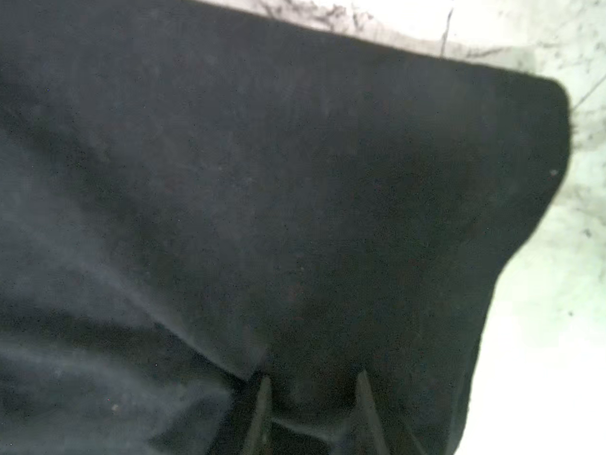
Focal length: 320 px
Query: gripper-frame offset to the black cloth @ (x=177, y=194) (centimeters)? Number only. Positive means right and up and forward.
Result: (-3.6, 5.4, 1.4)
